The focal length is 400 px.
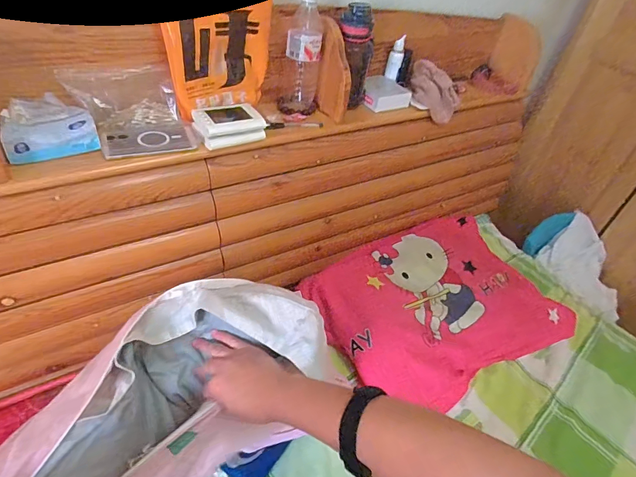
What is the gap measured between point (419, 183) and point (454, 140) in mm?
132

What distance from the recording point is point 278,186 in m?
0.831

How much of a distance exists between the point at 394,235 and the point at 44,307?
78.2 centimetres

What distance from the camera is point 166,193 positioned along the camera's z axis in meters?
0.700

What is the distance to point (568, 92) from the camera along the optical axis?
4.085 ft

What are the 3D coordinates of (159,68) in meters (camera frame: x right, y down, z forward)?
(-0.283, -0.303, 0.697)

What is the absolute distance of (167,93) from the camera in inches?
28.22

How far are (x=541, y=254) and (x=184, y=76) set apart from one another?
1155mm

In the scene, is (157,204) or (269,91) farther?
(269,91)

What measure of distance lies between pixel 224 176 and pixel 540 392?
864mm

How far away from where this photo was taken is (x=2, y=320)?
2.086 feet

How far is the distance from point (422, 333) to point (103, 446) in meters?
0.635

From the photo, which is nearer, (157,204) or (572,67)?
(157,204)

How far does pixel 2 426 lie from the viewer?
2.340 feet

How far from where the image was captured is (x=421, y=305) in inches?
36.33

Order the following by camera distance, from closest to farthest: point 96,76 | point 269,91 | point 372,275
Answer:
1. point 96,76
2. point 269,91
3. point 372,275

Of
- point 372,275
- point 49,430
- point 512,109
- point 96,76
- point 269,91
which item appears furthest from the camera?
point 512,109

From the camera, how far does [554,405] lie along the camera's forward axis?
0.907m

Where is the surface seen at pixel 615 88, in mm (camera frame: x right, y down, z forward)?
(788, -398, 1111)

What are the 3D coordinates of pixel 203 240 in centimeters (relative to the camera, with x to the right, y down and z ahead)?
(-22.6, 0.4, 77.4)

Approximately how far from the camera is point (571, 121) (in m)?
1.279

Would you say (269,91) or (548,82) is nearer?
(269,91)

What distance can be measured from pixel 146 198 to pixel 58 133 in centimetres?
16.5
